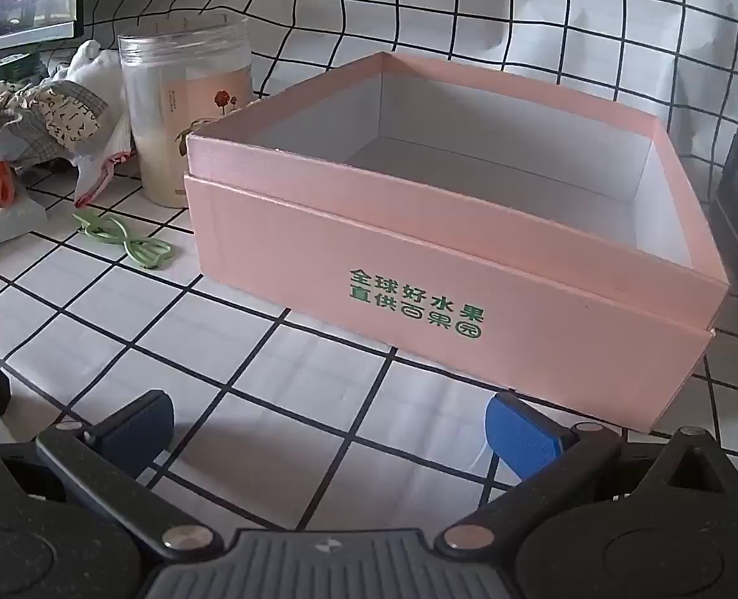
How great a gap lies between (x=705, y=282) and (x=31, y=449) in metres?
0.170

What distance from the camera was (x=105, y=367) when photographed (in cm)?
16.7

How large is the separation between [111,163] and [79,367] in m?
0.145

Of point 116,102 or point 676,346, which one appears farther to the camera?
point 116,102

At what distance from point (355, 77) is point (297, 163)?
0.515 feet

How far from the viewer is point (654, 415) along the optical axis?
5.84 inches

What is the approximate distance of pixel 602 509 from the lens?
0.197ft

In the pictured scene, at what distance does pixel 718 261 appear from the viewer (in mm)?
123

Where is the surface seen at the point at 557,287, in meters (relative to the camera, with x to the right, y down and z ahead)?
(0.057, -0.003, 0.137)

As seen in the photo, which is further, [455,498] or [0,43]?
[0,43]

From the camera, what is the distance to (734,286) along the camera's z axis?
232 mm

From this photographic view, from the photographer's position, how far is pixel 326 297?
18.3cm

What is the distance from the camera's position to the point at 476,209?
0.137 metres

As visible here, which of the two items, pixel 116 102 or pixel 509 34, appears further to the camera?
pixel 509 34

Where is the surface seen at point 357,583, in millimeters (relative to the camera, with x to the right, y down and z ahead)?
(-1, 34, 50)

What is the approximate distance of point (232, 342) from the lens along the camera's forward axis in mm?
183

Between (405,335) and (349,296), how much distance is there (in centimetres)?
2.5
